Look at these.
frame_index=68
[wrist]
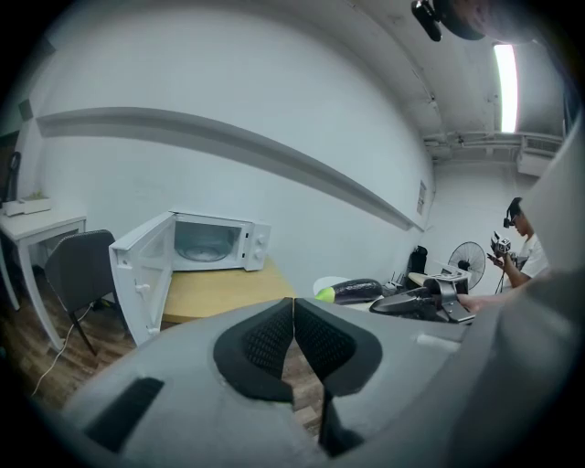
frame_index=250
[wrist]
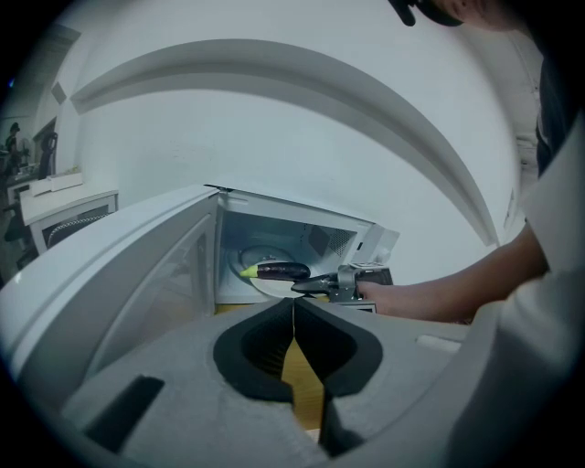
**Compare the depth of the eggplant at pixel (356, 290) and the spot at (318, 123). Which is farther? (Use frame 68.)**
The spot at (318, 123)

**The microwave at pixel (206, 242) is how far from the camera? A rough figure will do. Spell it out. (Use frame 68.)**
Seventy-four centimetres

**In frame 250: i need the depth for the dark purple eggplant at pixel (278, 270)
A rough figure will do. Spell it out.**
Thirty-one centimetres

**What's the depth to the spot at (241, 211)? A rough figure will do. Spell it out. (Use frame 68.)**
Ninety centimetres

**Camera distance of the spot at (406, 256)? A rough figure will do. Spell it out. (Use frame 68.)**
Two hundred thirty centimetres

